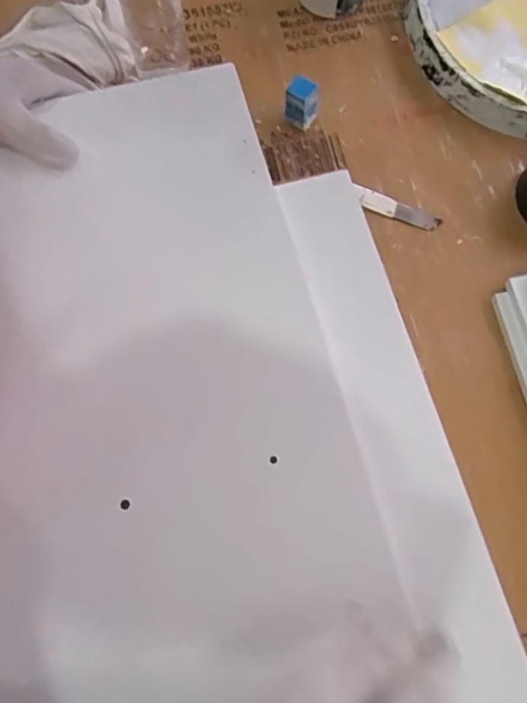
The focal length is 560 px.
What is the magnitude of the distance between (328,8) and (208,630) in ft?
1.968

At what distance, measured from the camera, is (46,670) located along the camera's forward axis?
1.093 ft

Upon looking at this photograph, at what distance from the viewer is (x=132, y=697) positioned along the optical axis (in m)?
0.330

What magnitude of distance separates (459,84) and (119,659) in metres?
0.570

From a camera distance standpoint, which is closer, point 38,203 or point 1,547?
point 1,547

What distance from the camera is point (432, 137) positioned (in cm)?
56.6

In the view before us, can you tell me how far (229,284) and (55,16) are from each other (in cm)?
39.6

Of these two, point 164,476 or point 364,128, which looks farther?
point 364,128

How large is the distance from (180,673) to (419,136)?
0.514 m

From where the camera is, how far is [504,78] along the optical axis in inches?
22.04

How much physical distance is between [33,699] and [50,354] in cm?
19.9

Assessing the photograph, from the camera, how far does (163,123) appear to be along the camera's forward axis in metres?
0.425

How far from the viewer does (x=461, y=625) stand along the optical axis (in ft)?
1.106

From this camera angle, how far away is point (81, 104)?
1.380 ft

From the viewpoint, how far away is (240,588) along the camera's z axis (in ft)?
1.118

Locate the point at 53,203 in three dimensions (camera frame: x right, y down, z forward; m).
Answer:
(-0.149, -0.106, 0.403)

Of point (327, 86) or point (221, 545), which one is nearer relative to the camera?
point (221, 545)

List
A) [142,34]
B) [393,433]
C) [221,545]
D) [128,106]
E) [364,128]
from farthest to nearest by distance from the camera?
1. [364,128]
2. [142,34]
3. [128,106]
4. [393,433]
5. [221,545]

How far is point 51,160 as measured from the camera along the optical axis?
1.331ft

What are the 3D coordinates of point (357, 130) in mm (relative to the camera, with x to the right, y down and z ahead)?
(99, -231, 572)

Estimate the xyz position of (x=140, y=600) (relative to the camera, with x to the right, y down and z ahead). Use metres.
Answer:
(-0.072, 0.147, 0.344)

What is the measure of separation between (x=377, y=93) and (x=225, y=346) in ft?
1.208

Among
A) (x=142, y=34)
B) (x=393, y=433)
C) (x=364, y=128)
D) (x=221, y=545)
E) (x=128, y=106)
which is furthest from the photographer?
(x=364, y=128)
